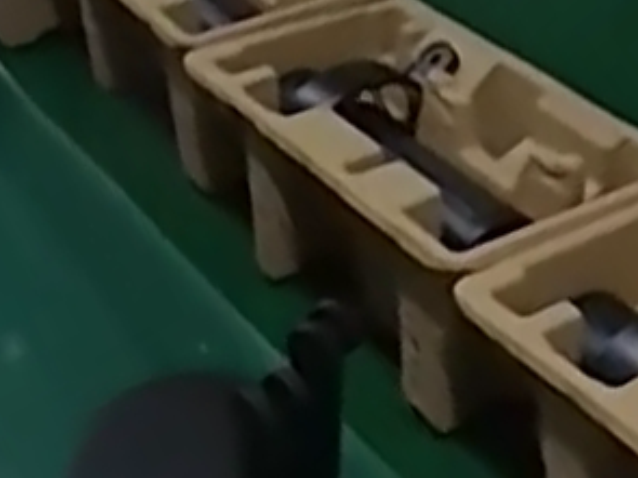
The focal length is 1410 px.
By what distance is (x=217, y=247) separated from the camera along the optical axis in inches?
36.61

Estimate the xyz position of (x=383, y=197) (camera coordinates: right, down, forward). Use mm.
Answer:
(28, -18, 622)

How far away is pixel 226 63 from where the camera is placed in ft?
2.386

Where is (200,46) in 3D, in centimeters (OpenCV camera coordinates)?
(-6.2, -10.0, 72.9)

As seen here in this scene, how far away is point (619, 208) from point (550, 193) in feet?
0.127

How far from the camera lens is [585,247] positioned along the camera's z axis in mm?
609

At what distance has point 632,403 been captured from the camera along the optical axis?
523 millimetres

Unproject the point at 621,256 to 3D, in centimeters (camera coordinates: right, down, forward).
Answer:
(13.0, 0.7, 62.1)

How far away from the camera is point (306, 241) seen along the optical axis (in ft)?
2.374

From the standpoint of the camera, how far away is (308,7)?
2.504 feet

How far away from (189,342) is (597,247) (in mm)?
199

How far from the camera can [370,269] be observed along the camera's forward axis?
27.63 inches

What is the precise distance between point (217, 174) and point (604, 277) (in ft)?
0.859

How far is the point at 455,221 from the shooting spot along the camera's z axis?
0.632 m

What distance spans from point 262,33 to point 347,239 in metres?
0.127

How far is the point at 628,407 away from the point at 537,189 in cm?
16.2

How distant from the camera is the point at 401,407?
2.187ft
